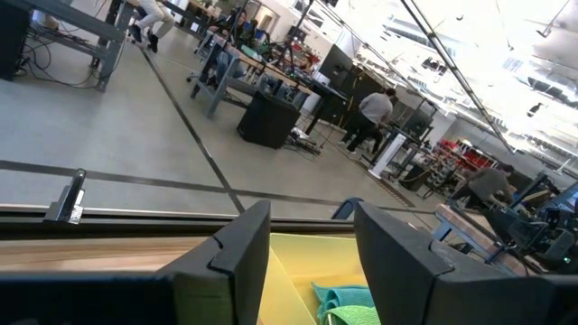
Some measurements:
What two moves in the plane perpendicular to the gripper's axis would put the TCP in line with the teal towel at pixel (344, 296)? It's 5.4 cm right and 21.5 cm down.
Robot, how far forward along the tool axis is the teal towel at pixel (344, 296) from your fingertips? 18.2 cm.
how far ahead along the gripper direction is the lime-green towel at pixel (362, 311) Roughly 13.3 cm ahead of the tips.
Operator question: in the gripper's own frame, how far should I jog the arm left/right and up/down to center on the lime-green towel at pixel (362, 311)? Move 6.2 cm right and 18.8 cm down.
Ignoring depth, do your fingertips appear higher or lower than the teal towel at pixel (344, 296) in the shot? In the shot, the fingertips appear higher than the teal towel at pixel (344, 296).
